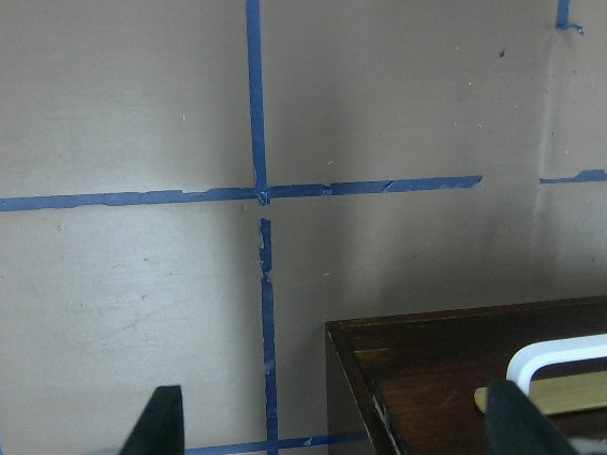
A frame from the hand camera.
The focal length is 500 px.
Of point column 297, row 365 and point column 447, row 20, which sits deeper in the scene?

point column 297, row 365

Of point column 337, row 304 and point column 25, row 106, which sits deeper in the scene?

point column 337, row 304

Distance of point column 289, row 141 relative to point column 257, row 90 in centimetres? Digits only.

4.5

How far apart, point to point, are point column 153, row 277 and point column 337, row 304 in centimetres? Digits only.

15.6

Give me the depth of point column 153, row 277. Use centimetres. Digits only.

40.5

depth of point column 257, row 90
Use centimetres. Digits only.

37.7

